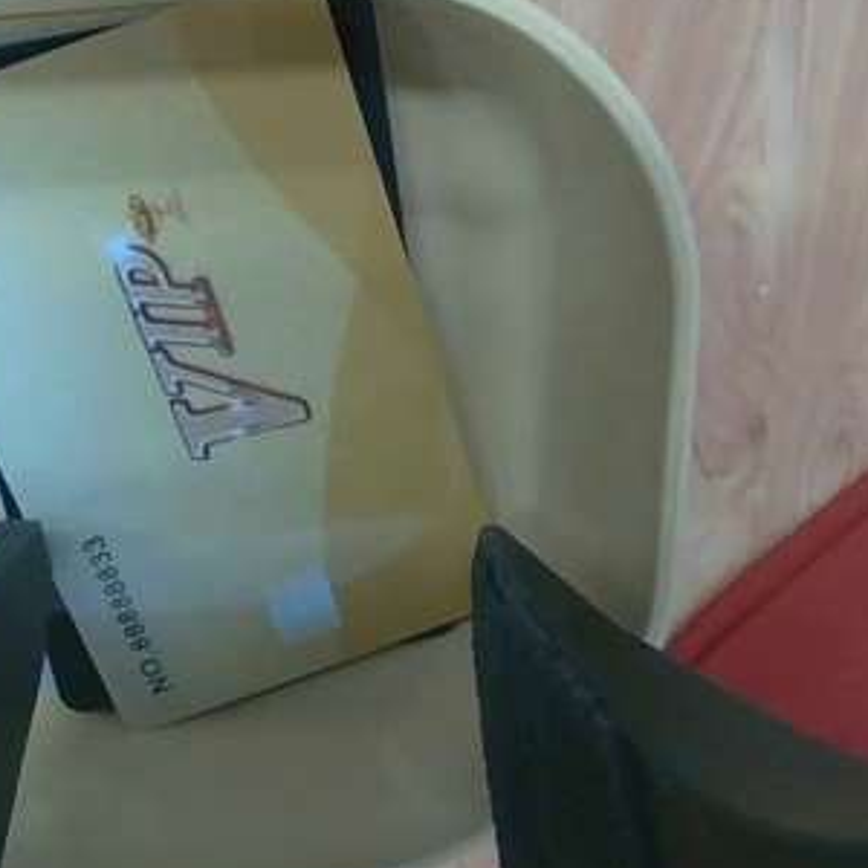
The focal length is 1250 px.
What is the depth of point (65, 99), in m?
0.133
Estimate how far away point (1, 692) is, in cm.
12.9
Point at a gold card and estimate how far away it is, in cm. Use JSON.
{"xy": [131, 209], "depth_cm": 13.8}
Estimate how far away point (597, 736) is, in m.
0.085
